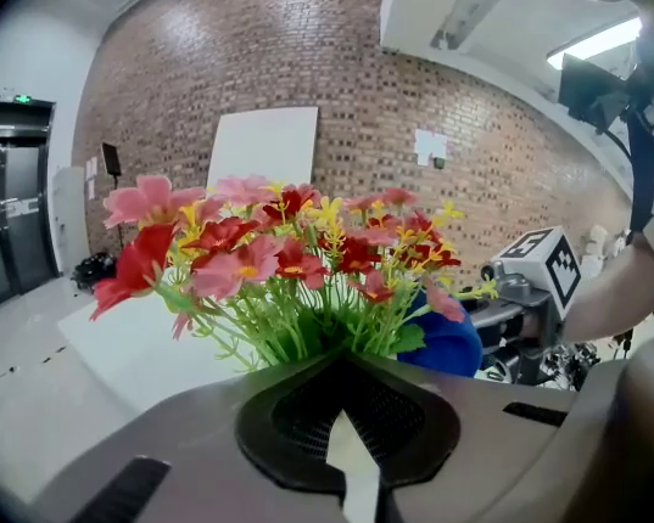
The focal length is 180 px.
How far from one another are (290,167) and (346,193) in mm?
505

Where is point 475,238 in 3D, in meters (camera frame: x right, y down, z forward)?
(1.468, -0.230, 1.506)

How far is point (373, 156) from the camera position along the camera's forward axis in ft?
4.561

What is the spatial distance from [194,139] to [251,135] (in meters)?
0.707

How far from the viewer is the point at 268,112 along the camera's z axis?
4.215ft

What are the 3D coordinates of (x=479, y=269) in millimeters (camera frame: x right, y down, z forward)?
(1601, 80, 1591)

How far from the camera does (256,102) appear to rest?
1304 millimetres

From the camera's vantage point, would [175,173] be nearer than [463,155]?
No

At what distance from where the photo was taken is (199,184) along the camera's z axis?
1.547m

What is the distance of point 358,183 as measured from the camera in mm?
1467

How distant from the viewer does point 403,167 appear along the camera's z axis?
4.572 feet

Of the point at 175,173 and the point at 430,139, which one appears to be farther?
the point at 175,173

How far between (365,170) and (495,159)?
1337 mm

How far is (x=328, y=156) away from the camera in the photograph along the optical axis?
141.9 centimetres

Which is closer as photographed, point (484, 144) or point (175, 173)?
point (484, 144)

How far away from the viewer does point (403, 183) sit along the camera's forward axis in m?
1.433

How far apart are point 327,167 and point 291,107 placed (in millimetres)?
605

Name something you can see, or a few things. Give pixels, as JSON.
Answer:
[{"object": "flowers", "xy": [290, 258]}]
